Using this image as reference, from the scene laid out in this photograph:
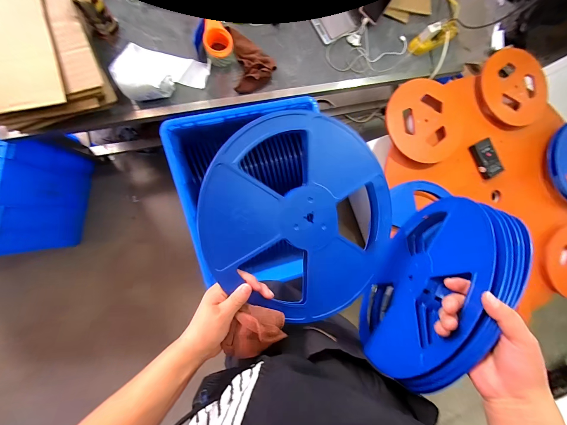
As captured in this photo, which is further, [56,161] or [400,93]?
[56,161]

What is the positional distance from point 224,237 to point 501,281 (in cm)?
35.4

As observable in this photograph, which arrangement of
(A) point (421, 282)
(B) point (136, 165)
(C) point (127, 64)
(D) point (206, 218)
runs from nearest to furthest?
(D) point (206, 218), (A) point (421, 282), (C) point (127, 64), (B) point (136, 165)

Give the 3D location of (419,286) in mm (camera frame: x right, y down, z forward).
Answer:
(227, 124, 409)

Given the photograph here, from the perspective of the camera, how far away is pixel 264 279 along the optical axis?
81.2 centimetres

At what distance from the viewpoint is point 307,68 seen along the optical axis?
84.1 centimetres

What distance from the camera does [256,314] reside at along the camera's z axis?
34.4 centimetres

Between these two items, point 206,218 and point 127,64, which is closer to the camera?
point 206,218

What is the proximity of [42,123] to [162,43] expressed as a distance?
0.402 metres

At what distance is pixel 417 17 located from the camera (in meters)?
0.897

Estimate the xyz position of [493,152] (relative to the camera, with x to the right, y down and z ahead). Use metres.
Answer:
(0.725, -0.205, 0.845)

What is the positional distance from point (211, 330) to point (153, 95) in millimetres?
684

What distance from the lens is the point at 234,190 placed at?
1.137 feet

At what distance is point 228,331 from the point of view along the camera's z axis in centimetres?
34.0

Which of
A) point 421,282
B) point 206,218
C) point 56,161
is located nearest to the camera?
point 206,218

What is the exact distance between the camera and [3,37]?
22.89 inches

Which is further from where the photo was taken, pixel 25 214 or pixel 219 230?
pixel 25 214

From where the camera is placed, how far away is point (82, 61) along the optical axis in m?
0.615

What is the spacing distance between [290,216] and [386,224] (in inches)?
7.35

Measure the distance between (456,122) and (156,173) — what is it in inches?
50.80

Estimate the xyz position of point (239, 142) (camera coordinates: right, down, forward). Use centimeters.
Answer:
(-6.3, -10.0, 35.1)

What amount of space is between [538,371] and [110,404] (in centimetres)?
46.0

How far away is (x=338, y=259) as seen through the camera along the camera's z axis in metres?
0.404
